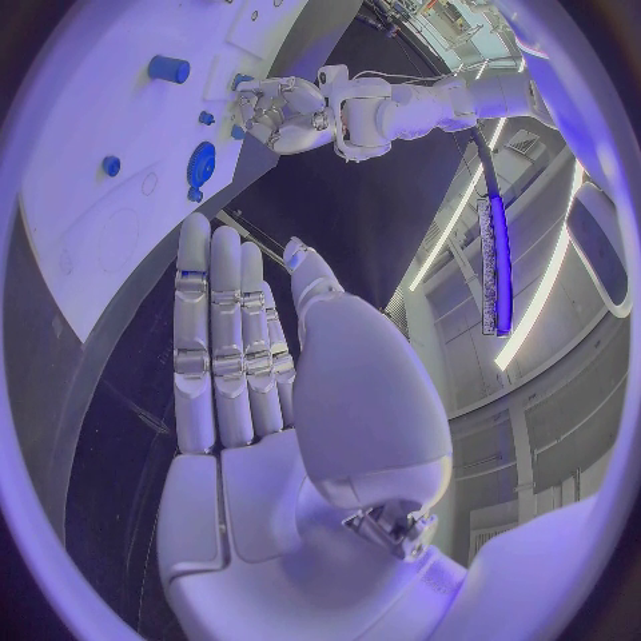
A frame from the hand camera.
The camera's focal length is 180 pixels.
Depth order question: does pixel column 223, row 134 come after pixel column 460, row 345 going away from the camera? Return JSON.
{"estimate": false}
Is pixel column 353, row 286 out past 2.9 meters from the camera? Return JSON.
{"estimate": false}
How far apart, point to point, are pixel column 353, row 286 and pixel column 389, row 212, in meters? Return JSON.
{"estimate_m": 0.52}
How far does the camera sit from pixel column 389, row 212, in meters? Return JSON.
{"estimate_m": 1.10}
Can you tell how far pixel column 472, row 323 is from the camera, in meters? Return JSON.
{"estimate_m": 2.06}
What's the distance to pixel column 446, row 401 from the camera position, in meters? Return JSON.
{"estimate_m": 1.98}
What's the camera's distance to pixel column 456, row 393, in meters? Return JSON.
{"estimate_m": 2.06}
